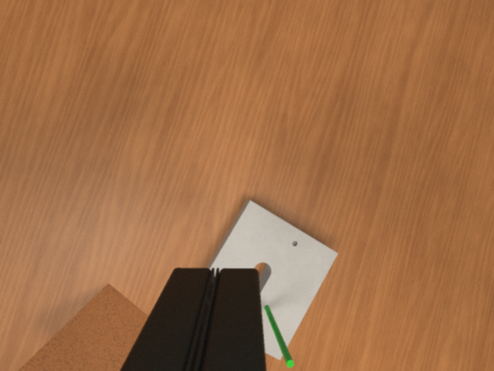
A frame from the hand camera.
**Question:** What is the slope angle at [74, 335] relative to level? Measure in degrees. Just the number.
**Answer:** 53

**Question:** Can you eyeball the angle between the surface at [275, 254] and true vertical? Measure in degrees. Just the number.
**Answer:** 90

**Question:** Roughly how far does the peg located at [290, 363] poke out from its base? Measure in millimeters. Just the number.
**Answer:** 57

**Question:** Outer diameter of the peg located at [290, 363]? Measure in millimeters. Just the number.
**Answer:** 4

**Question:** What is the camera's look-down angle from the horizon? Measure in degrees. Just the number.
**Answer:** 82

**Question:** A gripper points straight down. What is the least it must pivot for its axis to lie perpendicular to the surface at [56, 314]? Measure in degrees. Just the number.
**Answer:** 0

